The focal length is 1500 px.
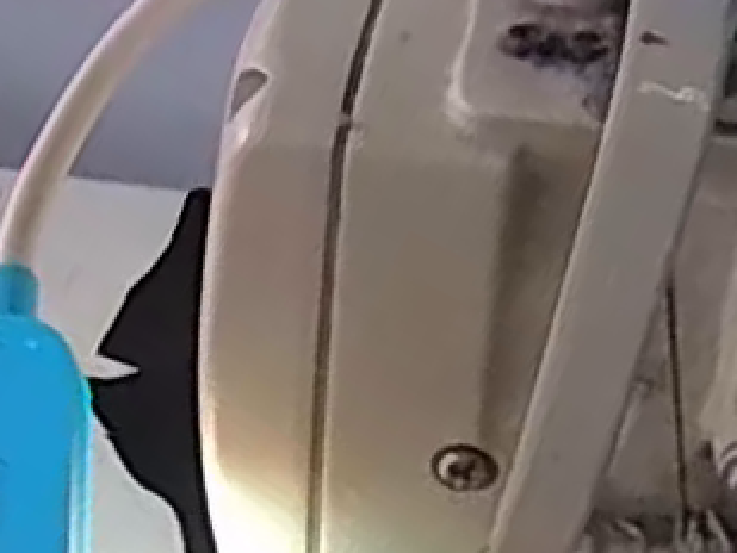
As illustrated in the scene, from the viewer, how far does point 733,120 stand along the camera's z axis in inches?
8.82

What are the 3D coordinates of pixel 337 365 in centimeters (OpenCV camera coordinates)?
(-0.5, 1.5, 24.9)

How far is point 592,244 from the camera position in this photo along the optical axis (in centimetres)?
19.3

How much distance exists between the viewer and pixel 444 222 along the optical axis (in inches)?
9.23

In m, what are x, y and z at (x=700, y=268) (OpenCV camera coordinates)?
(0.049, -0.002, 0.234)

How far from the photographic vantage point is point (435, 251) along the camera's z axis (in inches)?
9.35

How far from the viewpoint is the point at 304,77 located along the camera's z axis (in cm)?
23.8

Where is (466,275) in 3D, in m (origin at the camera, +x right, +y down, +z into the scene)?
(0.015, 0.000, 0.240)

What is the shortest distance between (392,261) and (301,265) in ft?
0.047

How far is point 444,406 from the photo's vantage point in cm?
25.2

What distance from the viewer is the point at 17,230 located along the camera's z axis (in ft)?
0.951

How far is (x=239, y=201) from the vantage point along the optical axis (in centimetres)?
23.5

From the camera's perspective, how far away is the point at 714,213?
23.1 centimetres
